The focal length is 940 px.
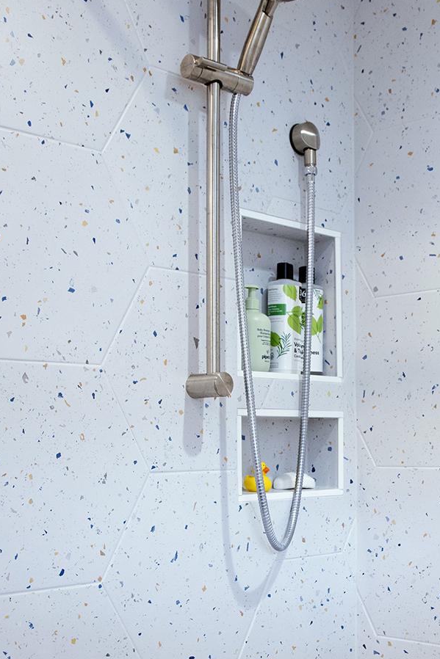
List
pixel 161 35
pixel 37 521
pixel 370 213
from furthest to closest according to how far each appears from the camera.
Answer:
pixel 370 213 > pixel 161 35 > pixel 37 521

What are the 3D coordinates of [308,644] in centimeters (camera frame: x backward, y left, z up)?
(-178, -17, -61)

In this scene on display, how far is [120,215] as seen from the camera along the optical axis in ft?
5.09

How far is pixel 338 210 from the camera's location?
6.47 feet

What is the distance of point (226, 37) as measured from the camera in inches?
70.1

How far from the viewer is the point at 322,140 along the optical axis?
1.96 m

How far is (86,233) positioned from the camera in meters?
1.50

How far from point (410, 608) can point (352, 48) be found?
117 cm

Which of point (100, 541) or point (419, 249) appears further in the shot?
point (419, 249)

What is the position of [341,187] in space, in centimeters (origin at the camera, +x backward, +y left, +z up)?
(-199, -25, 29)

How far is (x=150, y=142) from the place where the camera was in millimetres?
1616

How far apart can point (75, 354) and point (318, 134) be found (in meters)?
0.75

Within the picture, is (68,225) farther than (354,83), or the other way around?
(354,83)

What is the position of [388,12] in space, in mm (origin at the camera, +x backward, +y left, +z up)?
(-1984, -347, 646)

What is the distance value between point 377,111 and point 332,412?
633 mm

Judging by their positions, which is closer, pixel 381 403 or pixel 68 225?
pixel 68 225

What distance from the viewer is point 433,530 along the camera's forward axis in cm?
178

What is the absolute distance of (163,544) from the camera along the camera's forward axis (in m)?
1.55

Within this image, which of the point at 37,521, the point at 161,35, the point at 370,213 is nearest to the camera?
the point at 37,521

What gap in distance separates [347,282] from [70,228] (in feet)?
2.31

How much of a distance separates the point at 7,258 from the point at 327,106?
2.81ft

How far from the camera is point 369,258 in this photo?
1.97m

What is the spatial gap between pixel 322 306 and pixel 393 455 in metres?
0.35
